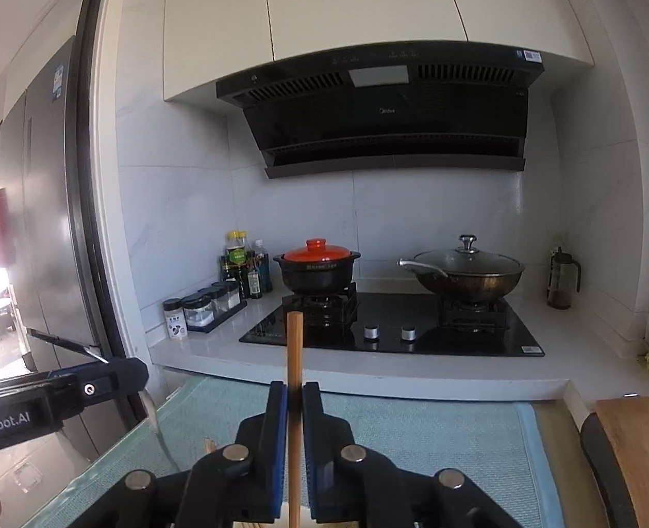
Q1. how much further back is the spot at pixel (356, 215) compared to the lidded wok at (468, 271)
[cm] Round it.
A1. 45 centimetres

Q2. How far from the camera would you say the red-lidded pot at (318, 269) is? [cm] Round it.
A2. 84 centimetres

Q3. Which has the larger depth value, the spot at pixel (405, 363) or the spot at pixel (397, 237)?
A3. The spot at pixel (397, 237)

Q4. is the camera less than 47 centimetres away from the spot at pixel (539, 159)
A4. No

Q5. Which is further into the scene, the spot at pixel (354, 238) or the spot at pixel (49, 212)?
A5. The spot at pixel (354, 238)

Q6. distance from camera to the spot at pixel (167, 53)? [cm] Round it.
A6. 78 centimetres

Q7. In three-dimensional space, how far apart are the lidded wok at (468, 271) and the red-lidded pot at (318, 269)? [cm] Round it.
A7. 38 centimetres

